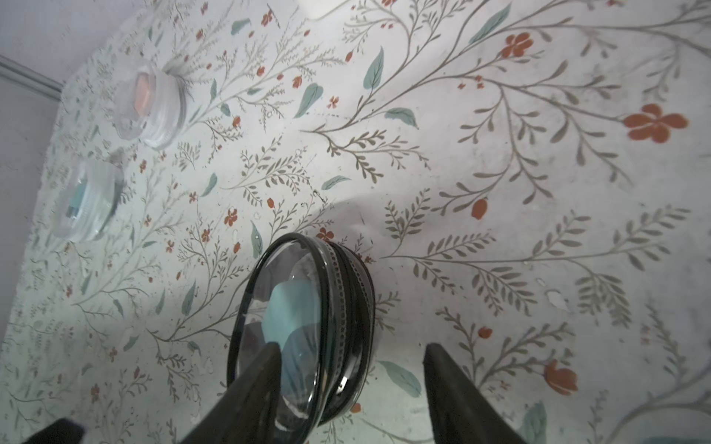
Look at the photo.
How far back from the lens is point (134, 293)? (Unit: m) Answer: 0.28 m
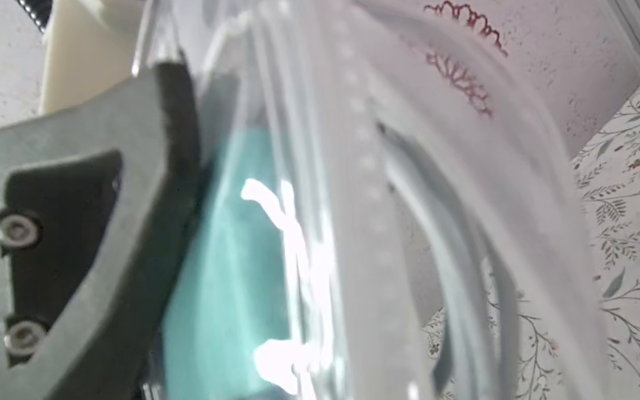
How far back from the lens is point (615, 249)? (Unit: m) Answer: 0.44 m
